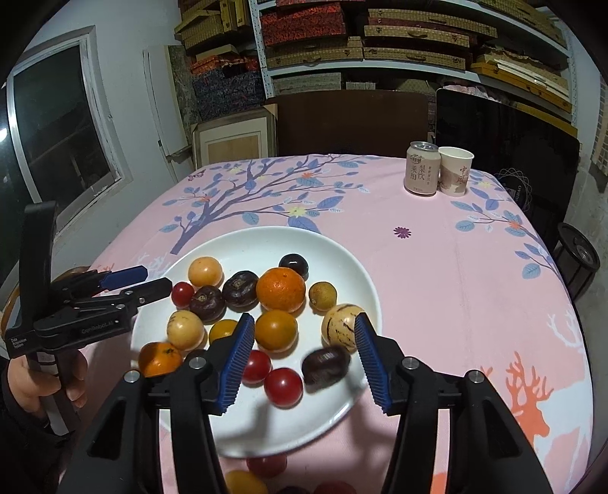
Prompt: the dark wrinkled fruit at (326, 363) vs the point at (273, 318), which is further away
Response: the point at (273, 318)

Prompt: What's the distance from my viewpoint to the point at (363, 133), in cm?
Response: ~108.0 cm

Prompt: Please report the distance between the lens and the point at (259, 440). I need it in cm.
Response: ~13.1 cm

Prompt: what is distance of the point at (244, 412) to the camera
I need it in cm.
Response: ~16.1 cm

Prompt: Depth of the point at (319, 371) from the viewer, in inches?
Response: ~6.2 in

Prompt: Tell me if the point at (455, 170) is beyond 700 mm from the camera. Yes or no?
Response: no

